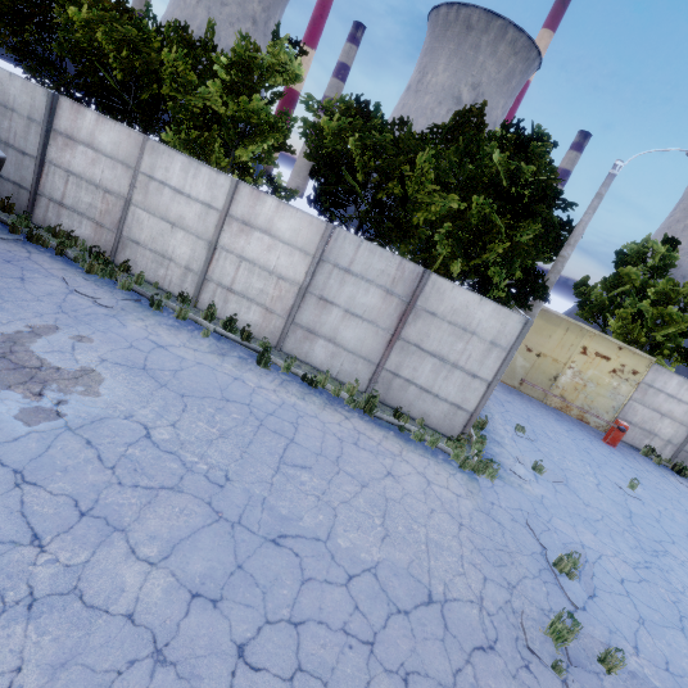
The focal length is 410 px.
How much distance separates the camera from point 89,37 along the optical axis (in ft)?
42.4

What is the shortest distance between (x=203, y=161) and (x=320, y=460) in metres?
9.24

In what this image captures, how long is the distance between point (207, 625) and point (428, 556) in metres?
3.60

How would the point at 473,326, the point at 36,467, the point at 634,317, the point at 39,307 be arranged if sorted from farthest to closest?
1. the point at 634,317
2. the point at 473,326
3. the point at 39,307
4. the point at 36,467

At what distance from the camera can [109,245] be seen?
468 inches

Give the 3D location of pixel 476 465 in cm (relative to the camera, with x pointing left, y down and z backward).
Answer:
(-319, 287, -988)

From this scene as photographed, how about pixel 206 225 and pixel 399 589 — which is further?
pixel 206 225

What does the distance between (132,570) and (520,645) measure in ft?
17.2

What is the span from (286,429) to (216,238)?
5.78m

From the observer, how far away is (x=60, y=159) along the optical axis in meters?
11.6

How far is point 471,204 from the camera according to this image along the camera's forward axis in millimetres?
12802

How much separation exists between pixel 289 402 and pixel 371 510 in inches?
122

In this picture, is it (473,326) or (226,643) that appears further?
(473,326)

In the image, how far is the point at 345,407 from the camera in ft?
33.3

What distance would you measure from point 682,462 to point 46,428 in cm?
2293

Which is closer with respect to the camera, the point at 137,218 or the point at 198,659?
the point at 198,659

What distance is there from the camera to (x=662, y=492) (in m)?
14.5

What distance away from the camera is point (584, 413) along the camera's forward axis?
18.4 metres

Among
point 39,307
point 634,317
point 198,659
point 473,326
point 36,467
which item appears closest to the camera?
point 198,659

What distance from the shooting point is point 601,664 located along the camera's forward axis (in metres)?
6.21

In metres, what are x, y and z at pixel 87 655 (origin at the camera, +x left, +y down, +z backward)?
(2.26, 2.74, -3.88)

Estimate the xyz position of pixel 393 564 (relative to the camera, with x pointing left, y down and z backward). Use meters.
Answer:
(-0.75, 3.26, -6.30)

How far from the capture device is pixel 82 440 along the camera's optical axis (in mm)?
5960
